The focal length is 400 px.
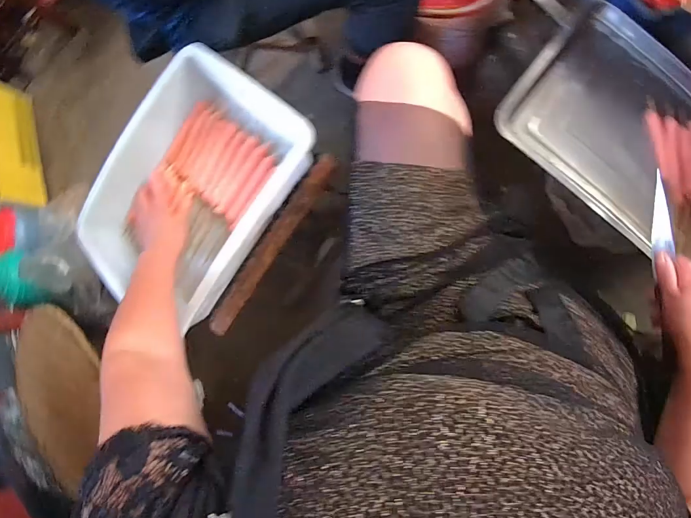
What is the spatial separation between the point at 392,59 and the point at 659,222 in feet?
1.184

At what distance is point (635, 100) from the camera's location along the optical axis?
481 millimetres

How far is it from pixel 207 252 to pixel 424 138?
37.1 centimetres

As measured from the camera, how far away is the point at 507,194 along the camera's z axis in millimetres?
763

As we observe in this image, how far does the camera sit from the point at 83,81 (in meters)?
1.421

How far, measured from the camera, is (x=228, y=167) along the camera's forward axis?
1.911 feet

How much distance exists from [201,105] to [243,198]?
17.4 centimetres

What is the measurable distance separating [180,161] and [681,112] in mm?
830

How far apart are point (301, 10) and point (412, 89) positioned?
0.932 feet

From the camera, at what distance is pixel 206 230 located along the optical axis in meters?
0.602

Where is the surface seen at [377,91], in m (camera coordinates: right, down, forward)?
(0.030, -0.176, 0.400)

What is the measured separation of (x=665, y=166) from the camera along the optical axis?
1.496 feet

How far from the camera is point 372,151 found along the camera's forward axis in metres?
0.422

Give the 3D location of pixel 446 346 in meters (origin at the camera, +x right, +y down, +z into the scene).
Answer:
(0.074, 0.068, 0.294)

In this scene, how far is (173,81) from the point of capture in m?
0.521

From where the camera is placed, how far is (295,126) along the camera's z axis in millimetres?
478

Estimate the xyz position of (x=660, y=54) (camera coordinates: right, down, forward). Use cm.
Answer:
(51.6, -33.3, 45.0)
